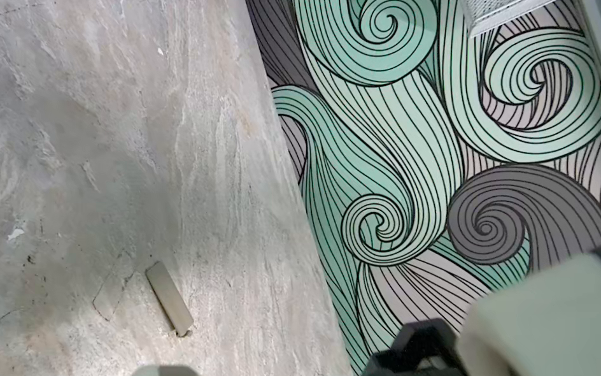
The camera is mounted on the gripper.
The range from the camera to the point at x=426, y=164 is 29.6 in.
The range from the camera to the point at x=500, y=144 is 28.5 in.
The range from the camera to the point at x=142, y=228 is 12.9 in.
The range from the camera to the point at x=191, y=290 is 14.5 in.
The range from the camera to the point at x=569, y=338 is 3.2 in.
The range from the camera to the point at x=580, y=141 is 27.5 in.
